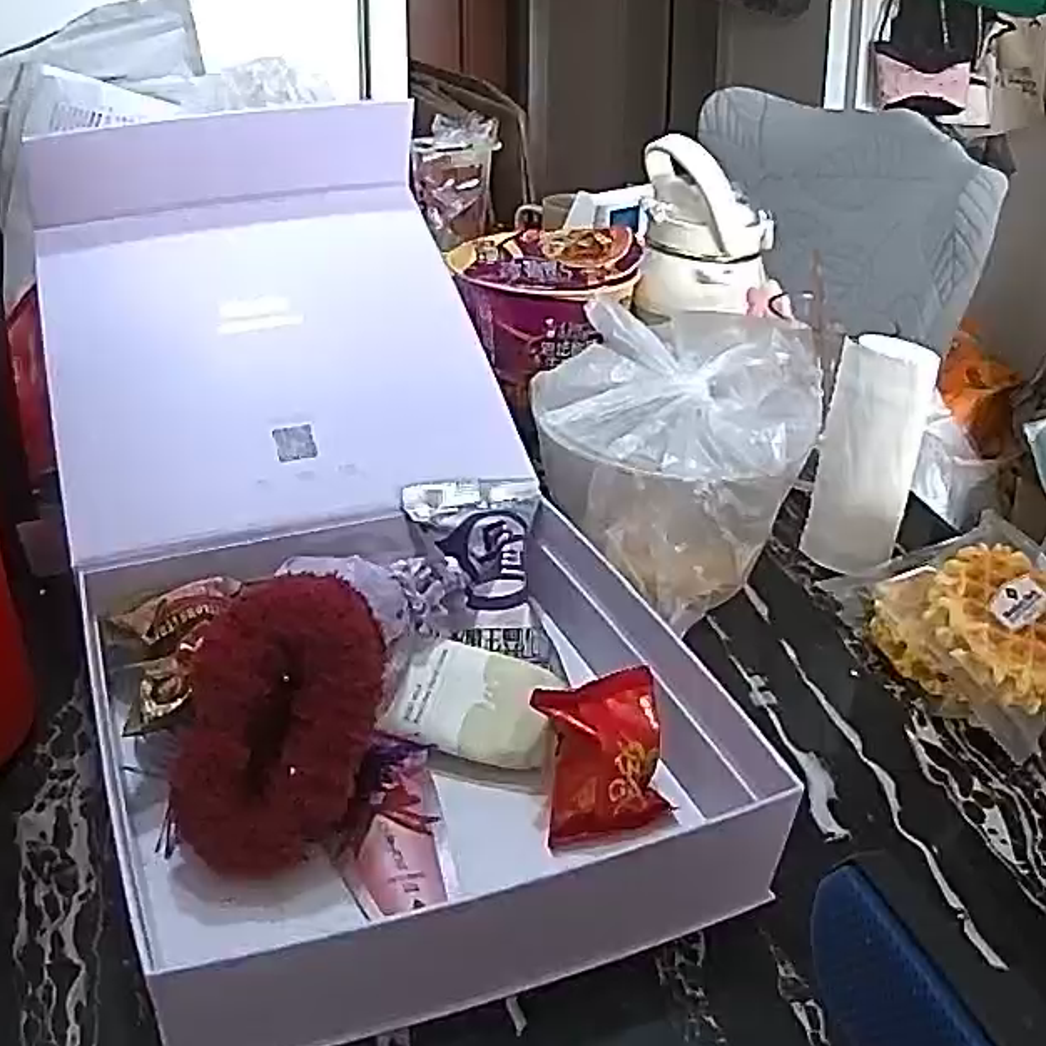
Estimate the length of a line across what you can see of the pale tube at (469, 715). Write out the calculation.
True size ~ 4.8 cm
Opposite edges: (457, 760), (487, 650)
Apparent size = sqrt((487 - 457)**2 + (760 - 650)**2) = 114 px
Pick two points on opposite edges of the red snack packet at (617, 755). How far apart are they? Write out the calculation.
True size ~ 4.1 cm
Opposite edges: (551, 763), (660, 750)
Apparent size = sqrt((660 - 551)**2 + (763 - 750)**2) = 110 px
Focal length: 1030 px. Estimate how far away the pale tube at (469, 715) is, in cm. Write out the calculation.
Distance = focal length * true size / apparent size = 1030 * 4.8 / 114 = 43.4 cm
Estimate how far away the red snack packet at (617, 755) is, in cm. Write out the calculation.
Distance = focal length * true size / apparent size = 1030 * 4.1 / 110 = 38.4 cm
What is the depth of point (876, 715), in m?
0.429
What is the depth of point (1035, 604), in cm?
40.8
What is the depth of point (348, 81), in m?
1.081
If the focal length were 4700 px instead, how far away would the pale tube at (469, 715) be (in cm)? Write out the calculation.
Distance = focal length * true size / apparent size = 4700 * 4.8 / 114 = 197.9 cm
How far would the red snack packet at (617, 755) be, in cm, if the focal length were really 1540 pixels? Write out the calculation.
Distance = focal length * true size / apparent size = 1540 * 4.1 / 110 = 57.4 cm
